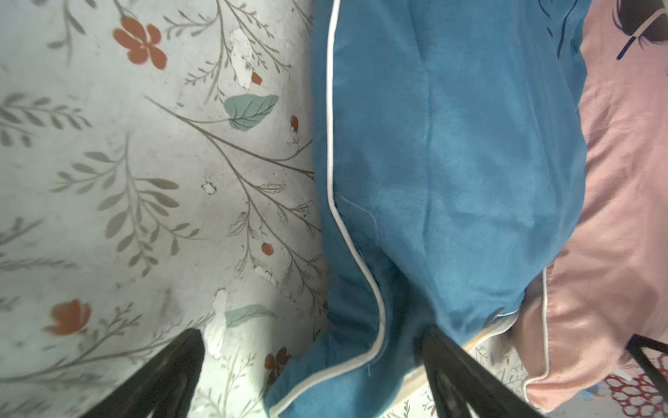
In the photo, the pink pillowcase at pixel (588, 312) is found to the right of the gripper.
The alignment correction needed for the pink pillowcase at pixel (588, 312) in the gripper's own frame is 0.32 meters to the right and 0.15 meters down.
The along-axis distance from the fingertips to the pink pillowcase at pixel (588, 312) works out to 0.13 meters.
